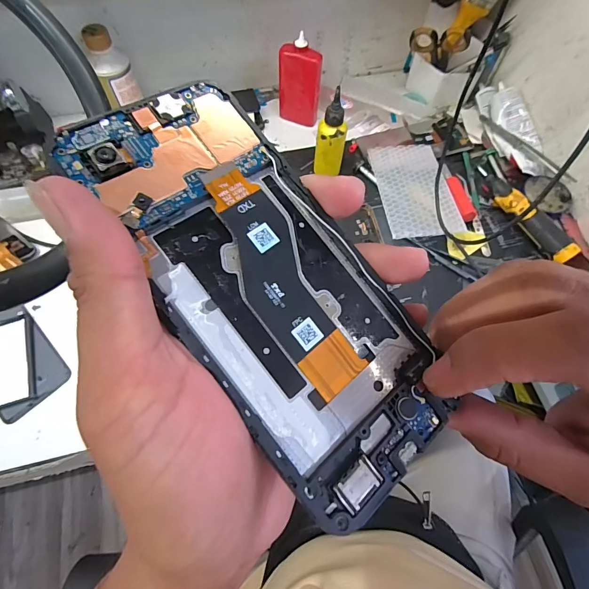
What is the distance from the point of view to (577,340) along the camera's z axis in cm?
10.1

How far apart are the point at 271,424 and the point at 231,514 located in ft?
0.089

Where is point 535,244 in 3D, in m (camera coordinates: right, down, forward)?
(0.299, -0.062, 0.449)

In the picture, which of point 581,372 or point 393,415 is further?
point 393,415

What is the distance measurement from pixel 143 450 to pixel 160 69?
574 millimetres

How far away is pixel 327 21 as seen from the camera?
50.8 cm

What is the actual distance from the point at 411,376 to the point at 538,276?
5.3cm

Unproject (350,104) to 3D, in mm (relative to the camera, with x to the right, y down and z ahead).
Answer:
(81, -276, 525)

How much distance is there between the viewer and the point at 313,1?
48.4cm

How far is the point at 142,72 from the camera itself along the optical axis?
1.659ft

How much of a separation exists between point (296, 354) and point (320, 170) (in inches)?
15.66

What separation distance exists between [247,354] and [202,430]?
3.0 centimetres

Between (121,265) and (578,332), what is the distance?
0.128 metres

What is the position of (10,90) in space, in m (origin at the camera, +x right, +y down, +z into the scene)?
(-0.331, -0.237, 0.420)

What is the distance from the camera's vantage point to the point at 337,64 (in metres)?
0.561

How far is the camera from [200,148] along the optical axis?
135mm

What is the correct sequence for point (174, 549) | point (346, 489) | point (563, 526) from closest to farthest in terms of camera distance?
point (174, 549)
point (346, 489)
point (563, 526)

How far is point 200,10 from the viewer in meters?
0.467

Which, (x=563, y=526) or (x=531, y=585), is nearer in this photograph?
(x=563, y=526)

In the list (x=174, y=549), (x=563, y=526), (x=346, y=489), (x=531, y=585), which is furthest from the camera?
(x=531, y=585)

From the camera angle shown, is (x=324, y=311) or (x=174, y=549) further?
(x=324, y=311)

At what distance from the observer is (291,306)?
0.129 meters

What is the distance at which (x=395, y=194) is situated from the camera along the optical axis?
461mm
